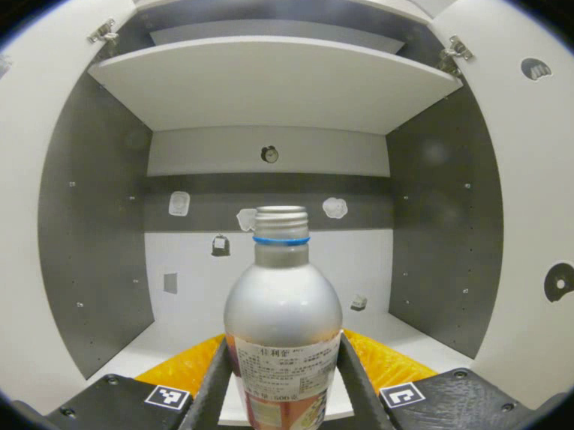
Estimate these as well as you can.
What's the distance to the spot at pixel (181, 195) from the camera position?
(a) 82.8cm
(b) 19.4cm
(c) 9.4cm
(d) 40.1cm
(d)
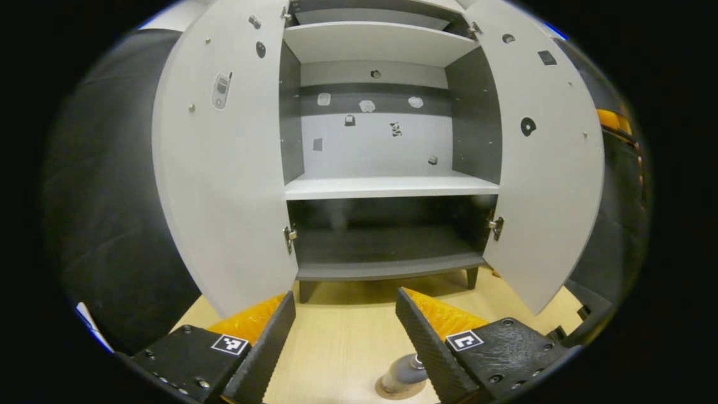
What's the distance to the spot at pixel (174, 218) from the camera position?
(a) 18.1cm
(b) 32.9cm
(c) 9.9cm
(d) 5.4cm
(c)
